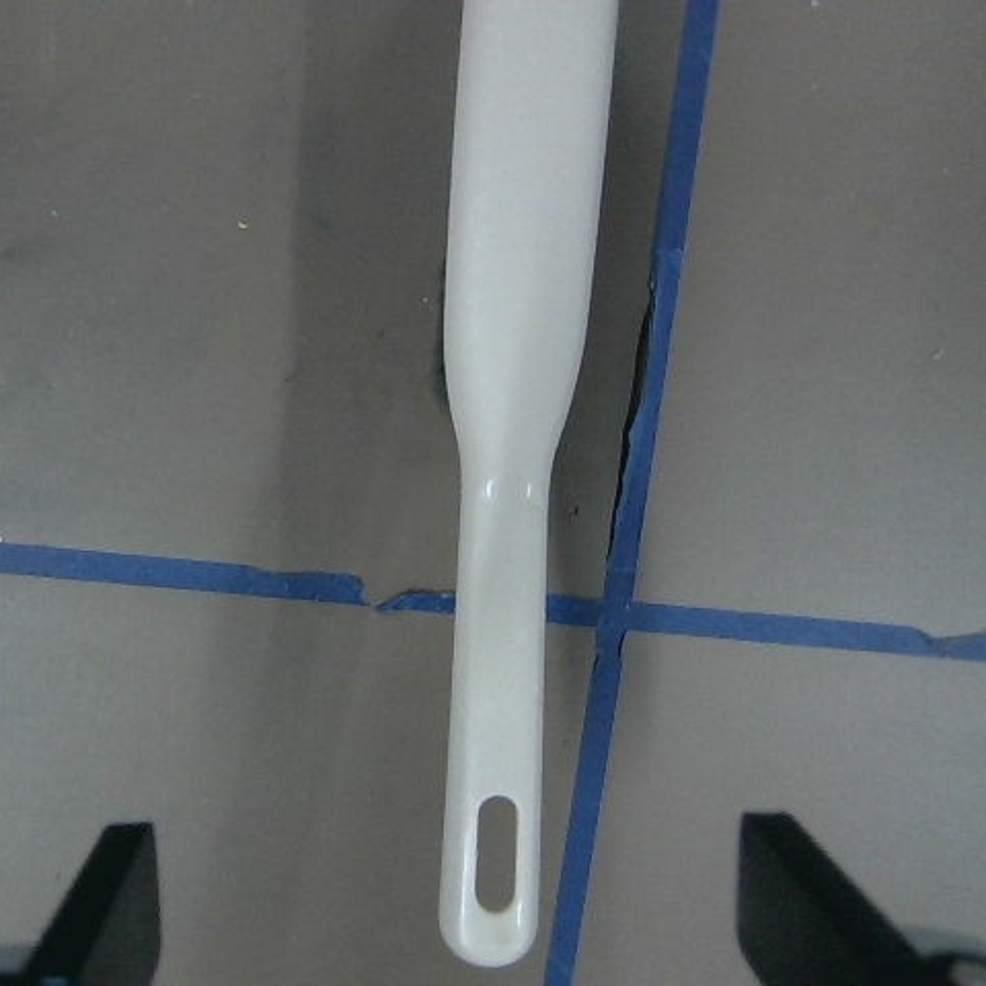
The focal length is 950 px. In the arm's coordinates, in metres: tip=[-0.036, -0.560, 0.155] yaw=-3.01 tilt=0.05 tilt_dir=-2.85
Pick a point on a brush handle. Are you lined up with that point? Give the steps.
Brush handle: at (535, 56)
Going straight down, the gripper lands at: (389, 629)
Gap right in the picture ~ 0.035 m
Gap up in the picture ~ 0.157 m
Picture right, in the arm's axes = (cos(yaw), sin(yaw)) = (cos(-3.01), sin(-3.01)) = (-0.991, -0.131)
Picture up, in the arm's axes = (-sin(yaw), cos(yaw)) = (0.131, -0.991)
Move = gap right * picture right + gap up * picture up = 0.035 * (-0.991, -0.131) + 0.157 * (0.131, -0.991) = (-0.014, -0.160) m
New position = tip + move = (-0.036, -0.560) + (-0.014, -0.160) = (-0.050, -0.720) m
Length of the move = sqrt((-0.014)**2 + (-0.160)**2) = 0.161 m
Lined up (within 0.02 m)? 0.161 >= 0.02, so no
